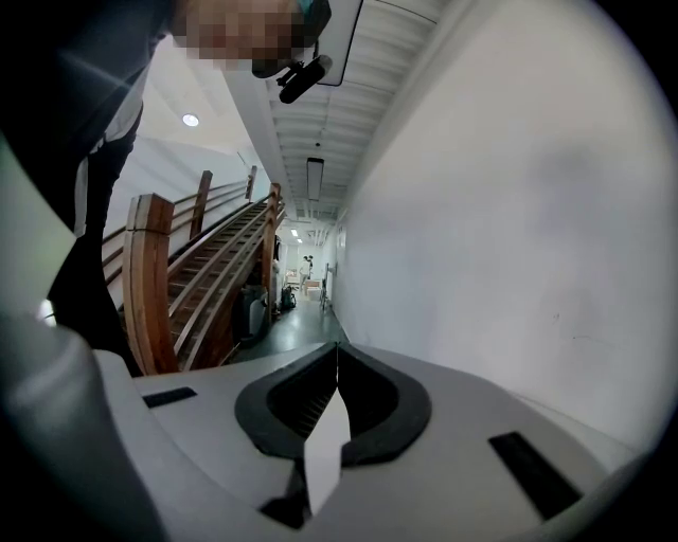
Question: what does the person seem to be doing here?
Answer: holding or carrying the gripper indoors

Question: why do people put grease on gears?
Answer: it cuts down friction and wear so the gears run smoothly.

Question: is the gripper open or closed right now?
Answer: it looks closed

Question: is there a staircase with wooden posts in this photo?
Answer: yes, there's one on the left side.

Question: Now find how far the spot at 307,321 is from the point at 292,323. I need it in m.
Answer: 0.30 meters

